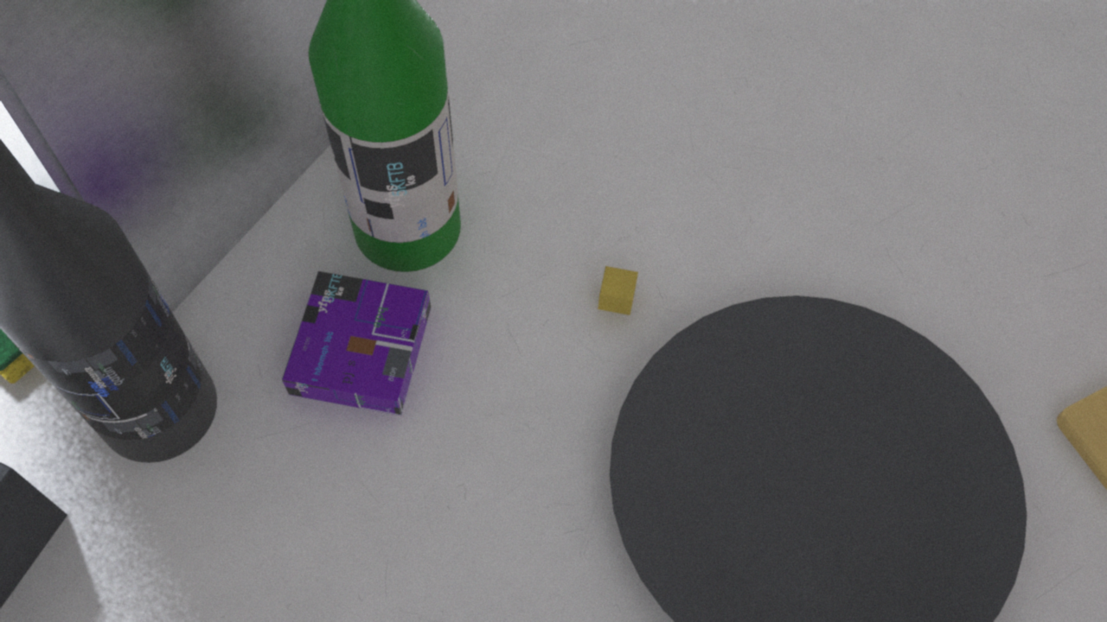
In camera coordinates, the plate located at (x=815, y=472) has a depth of 28.0 inches.
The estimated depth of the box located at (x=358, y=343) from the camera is 28.4 inches.
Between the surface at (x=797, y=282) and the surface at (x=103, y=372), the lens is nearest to the surface at (x=103, y=372).
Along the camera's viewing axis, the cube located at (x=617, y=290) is 29.4 inches out.
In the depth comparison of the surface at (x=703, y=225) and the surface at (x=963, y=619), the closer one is the surface at (x=963, y=619).
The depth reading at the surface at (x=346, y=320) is 28.7 inches.
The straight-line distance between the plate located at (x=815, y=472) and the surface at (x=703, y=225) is 7.7 inches.
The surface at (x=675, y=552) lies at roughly 26.6 inches from the camera.
